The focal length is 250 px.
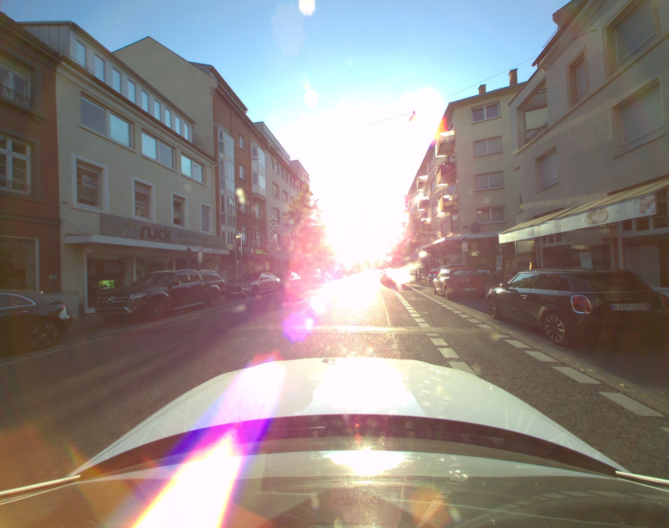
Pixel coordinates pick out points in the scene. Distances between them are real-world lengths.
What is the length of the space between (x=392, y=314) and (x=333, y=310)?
2.32m

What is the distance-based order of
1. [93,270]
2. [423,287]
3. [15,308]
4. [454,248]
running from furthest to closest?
[454,248], [423,287], [93,270], [15,308]

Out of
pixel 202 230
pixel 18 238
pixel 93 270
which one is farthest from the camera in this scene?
pixel 202 230

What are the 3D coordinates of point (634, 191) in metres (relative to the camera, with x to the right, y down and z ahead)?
(9.23, -2.20, 7.82)

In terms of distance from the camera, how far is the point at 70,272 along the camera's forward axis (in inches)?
389

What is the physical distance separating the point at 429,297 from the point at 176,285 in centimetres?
1211

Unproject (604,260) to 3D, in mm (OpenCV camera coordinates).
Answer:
(9409, -58, 8869)

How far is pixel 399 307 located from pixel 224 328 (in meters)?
6.49

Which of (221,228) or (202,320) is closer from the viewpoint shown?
(202,320)

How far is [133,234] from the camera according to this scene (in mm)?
11233

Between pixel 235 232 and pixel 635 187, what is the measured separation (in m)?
22.2

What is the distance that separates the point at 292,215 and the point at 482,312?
22060 millimetres

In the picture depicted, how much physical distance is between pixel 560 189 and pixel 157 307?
54.6ft

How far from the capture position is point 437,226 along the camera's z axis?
31.8m

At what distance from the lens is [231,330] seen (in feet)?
23.2

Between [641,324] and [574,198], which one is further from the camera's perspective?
[574,198]

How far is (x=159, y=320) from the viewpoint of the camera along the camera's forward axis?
8856 mm

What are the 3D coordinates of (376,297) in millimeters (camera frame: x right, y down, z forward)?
(2049, 1896, 13716)

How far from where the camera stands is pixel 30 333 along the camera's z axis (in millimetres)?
5554

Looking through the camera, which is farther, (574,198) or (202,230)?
(202,230)

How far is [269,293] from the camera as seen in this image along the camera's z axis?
1737cm

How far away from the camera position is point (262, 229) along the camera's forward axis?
27.1 metres

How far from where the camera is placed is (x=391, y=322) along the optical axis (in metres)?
7.40
